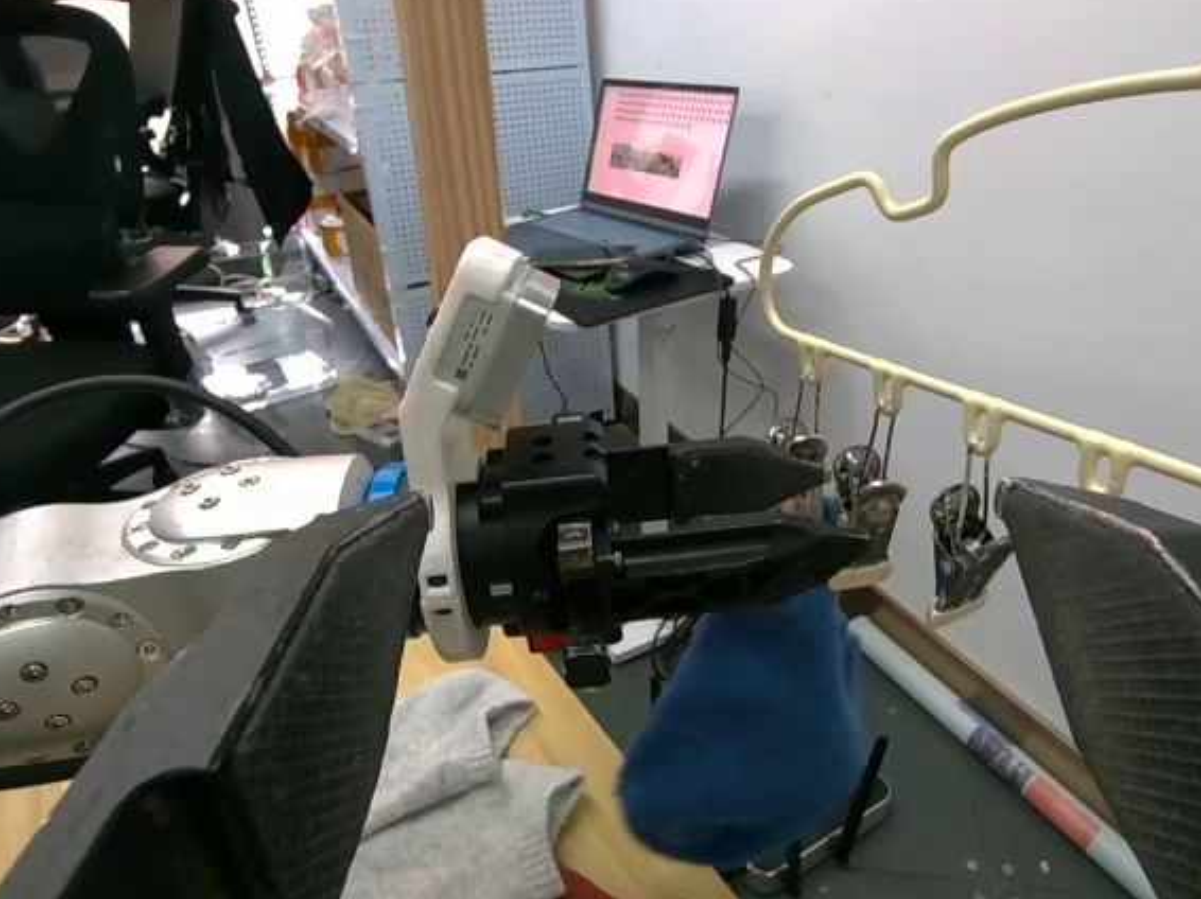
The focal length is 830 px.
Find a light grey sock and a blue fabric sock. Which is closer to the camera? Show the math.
Light grey sock: pixel (455, 728), depth ≈ 42.9 cm
Blue fabric sock: pixel (752, 749), depth ≈ 27.9 cm
Depths: 27.9 < 42.9
Closer to the camera: blue fabric sock
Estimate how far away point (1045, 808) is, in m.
1.070
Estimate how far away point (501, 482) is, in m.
0.231
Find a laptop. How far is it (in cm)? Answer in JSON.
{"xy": [660, 134], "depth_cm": 136.8}
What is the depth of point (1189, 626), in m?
0.071
